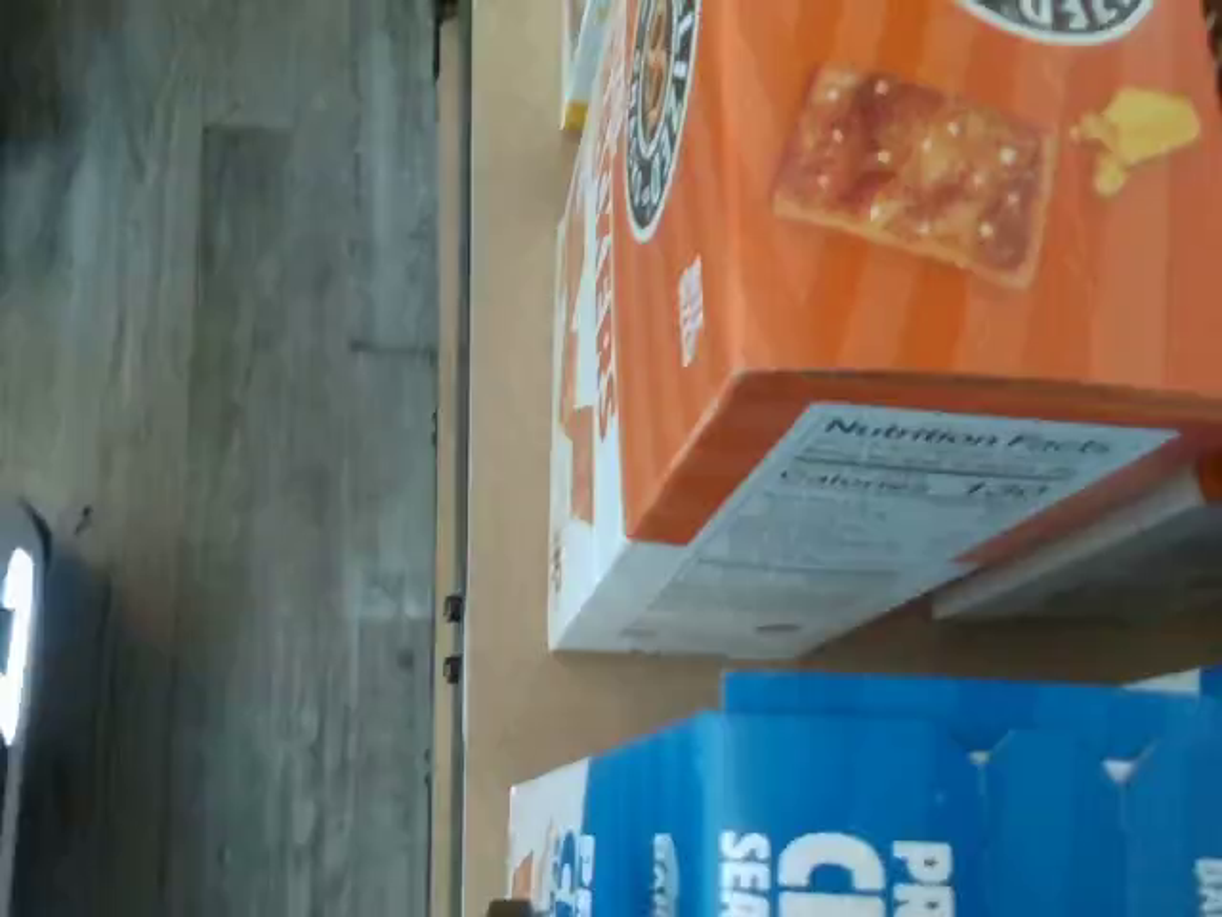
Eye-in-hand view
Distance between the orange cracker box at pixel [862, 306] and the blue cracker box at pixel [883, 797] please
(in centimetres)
Around 5.6 centimetres
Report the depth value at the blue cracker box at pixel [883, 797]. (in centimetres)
Around 11.9 centimetres
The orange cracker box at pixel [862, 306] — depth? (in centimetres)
Around 13.7 centimetres
